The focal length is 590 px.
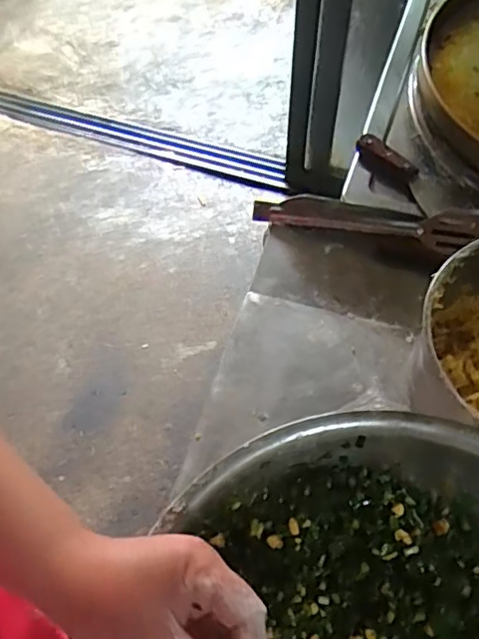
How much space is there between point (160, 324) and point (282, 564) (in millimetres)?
1092

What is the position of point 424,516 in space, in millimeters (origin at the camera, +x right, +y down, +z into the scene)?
(150, 161, 476)

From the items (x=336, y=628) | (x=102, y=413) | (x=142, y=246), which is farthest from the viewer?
(x=142, y=246)

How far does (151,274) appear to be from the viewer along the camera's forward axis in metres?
1.569

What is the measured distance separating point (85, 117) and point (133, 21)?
1.469 ft

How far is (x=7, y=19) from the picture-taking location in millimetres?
2084

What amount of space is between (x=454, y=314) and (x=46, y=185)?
1423 millimetres

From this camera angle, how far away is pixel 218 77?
2037 mm

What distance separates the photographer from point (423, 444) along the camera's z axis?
0.452 metres

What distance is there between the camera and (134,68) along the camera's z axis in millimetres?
1914

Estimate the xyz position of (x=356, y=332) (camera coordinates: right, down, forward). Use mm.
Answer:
(121, 14, 619)

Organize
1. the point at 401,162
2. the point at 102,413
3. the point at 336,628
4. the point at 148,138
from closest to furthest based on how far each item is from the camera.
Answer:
the point at 336,628
the point at 401,162
the point at 102,413
the point at 148,138

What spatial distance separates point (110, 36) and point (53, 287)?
94.0cm

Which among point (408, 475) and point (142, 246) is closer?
point (408, 475)

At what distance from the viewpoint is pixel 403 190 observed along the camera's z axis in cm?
81.0

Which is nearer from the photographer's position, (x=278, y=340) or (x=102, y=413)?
(x=278, y=340)

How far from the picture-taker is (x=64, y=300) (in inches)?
59.74

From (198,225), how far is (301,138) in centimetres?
36.0

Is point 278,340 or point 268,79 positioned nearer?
point 278,340

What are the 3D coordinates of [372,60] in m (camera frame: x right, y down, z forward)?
(0.312, -0.607, 1.420)

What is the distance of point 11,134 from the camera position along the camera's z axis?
1821 millimetres

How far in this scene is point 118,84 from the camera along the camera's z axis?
191.7 cm

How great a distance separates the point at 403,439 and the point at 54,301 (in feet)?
4.042
